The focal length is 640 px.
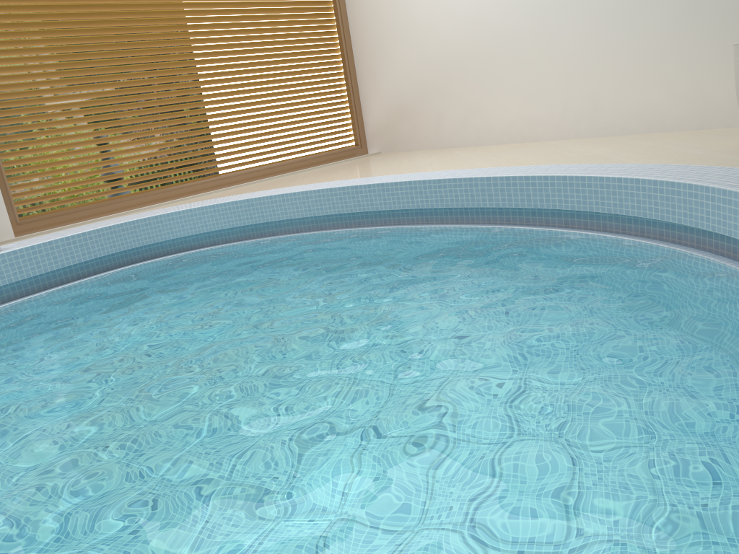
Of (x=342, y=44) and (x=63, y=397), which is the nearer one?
(x=63, y=397)

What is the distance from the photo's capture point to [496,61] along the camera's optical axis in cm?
649

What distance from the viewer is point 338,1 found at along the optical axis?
7625 millimetres

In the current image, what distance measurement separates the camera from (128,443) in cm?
200

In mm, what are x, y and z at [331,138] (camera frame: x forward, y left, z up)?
(8013, 474, 1730)

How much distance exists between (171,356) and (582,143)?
4.35 m

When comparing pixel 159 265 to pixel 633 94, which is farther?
pixel 633 94

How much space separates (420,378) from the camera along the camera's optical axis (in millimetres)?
2135

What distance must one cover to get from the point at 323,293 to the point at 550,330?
1.29 metres

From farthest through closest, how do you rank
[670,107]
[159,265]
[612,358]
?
[670,107]
[159,265]
[612,358]

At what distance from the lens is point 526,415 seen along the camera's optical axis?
1.79 metres

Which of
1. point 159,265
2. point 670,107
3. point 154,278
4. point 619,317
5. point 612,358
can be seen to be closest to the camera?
point 612,358

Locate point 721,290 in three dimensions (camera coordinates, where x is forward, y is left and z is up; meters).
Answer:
(2.48, -1.37, -0.05)

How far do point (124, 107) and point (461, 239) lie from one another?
398cm

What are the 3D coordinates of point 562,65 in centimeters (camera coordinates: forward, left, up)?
(601, -181, 199)

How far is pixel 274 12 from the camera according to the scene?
7.35 meters

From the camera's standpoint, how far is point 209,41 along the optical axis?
6.79 meters

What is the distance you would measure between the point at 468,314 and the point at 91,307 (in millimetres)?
2310

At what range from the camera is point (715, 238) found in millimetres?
2949

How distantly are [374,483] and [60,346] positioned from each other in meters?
2.14

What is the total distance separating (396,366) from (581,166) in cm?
219

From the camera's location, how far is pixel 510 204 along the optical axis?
4015 mm

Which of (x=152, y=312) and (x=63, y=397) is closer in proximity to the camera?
(x=63, y=397)
